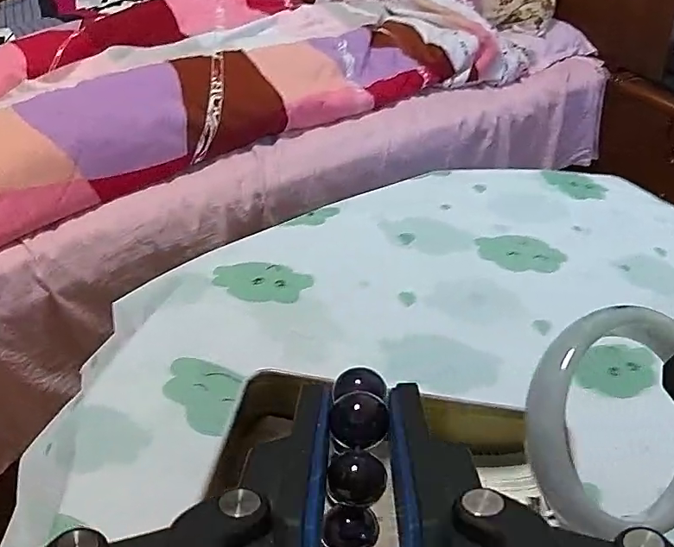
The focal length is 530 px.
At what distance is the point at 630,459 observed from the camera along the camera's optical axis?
0.244 metres

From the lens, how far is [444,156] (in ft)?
3.284

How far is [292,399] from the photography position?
0.796ft

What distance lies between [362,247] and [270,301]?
8.5 cm

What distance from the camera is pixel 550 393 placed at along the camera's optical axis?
0.133 m

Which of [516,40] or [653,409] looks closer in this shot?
[653,409]

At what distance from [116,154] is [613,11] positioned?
56.23 inches

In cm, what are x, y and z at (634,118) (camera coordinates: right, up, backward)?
(83.7, 43.5, -128.5)

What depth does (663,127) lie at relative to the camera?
1222 millimetres

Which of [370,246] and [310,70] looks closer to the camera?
[370,246]

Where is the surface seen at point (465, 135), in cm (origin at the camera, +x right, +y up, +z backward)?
(25.7, 27.6, -102.2)

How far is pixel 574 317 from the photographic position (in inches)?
12.89

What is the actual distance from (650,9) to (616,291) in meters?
1.366

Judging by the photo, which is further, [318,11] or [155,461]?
[318,11]

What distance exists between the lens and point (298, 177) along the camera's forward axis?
83.0 centimetres

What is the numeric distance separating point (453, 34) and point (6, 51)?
95.5cm

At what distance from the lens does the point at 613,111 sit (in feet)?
4.352
